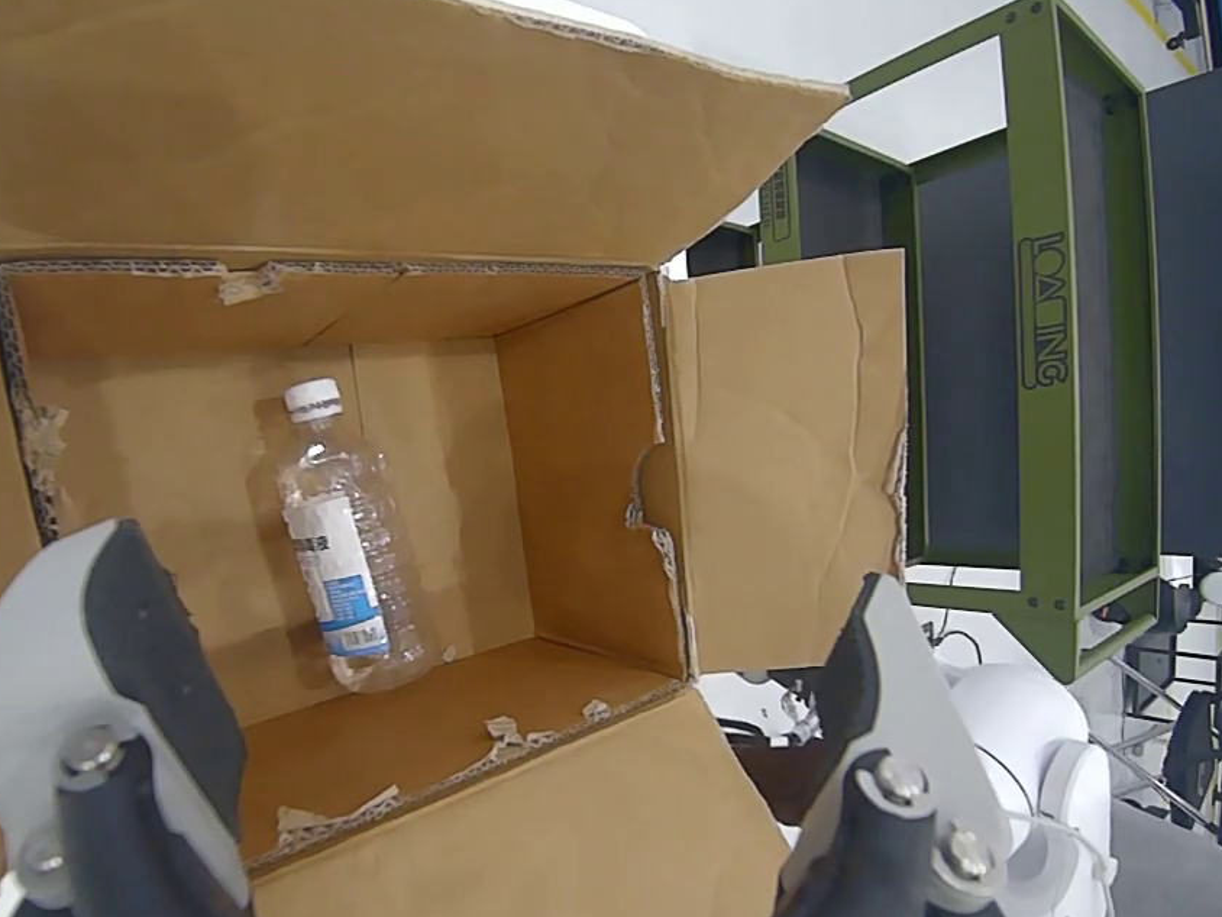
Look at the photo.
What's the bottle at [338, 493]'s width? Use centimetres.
6.0 centimetres
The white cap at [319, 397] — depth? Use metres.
0.386 metres
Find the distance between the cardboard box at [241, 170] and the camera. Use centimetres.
21.2 centimetres
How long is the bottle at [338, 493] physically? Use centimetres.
18.2 centimetres
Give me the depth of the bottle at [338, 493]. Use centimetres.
37.8 centimetres
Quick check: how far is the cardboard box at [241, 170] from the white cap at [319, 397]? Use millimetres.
179 millimetres
